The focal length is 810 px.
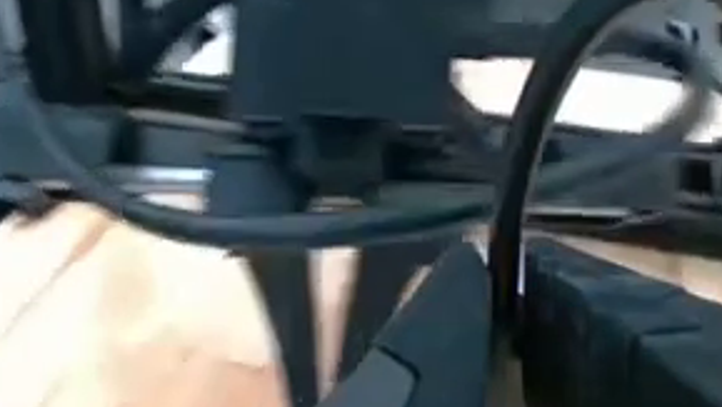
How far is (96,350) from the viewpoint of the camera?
0.33 m

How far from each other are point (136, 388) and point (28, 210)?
13.3cm

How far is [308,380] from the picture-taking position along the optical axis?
21.6 centimetres

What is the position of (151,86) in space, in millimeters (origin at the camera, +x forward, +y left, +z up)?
(453, 116, 66)

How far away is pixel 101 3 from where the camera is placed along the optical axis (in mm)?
404

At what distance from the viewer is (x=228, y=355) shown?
323 millimetres

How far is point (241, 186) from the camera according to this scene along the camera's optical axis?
20.8cm

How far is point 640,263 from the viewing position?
361 millimetres

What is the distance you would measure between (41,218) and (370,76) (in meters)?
0.28

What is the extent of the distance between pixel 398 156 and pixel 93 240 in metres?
0.22

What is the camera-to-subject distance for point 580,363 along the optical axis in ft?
0.24

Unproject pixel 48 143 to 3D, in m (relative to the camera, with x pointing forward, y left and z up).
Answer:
(0.201, 0.076, 0.015)

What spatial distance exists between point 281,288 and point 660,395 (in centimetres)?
15.6

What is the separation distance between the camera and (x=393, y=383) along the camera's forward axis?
0.221 feet

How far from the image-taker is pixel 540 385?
0.08 meters

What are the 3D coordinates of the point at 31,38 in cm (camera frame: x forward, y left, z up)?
(40.6, 16.4, 8.3)

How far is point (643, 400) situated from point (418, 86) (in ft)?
0.36
